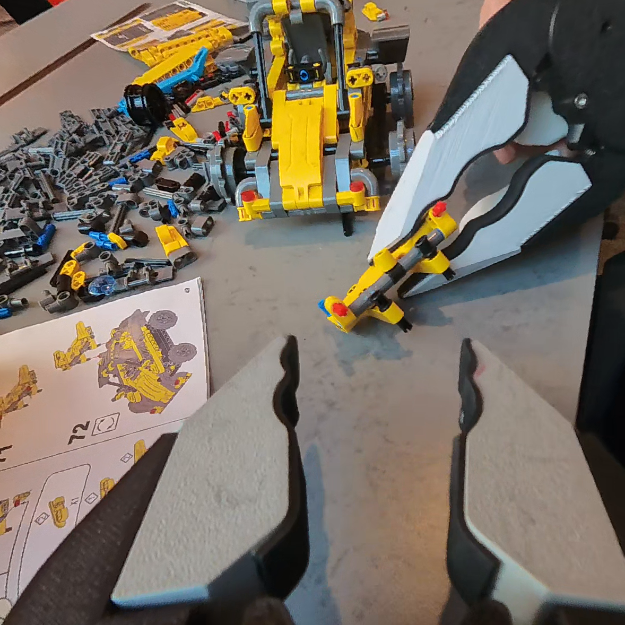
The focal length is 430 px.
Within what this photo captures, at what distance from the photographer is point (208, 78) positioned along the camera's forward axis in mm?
469

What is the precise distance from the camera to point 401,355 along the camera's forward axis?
8.14 inches

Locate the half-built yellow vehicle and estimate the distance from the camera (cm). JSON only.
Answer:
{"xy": [301, 129], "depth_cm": 27.0}

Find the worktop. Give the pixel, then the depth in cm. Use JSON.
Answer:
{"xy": [423, 36], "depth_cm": 44.8}

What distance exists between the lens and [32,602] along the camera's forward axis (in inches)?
2.45

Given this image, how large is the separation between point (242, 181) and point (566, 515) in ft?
0.847

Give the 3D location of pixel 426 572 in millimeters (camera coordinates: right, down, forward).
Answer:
(43, 96, 139)

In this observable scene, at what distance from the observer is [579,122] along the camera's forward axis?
186 millimetres

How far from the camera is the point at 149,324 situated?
26.0cm

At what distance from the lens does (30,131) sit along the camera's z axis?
477mm

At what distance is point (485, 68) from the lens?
18.3 centimetres

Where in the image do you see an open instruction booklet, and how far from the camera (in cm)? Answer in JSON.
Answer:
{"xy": [92, 378], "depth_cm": 24.5}

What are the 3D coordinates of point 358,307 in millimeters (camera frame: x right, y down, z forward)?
(24, 0, 200)

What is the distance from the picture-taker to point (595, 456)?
0.073 meters
